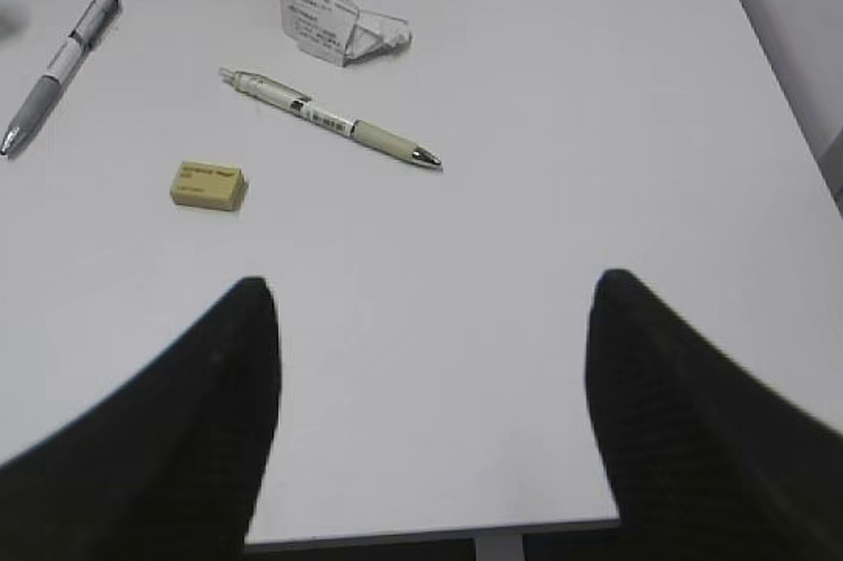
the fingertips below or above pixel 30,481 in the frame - above
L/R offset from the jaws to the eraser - left 11.8 centimeters
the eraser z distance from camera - 39.7 centimeters
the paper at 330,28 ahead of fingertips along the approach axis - 35.8 centimeters
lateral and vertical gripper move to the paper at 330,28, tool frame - left 5.9 centimeters and down 3.9 centimeters
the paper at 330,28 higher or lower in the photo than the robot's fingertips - higher
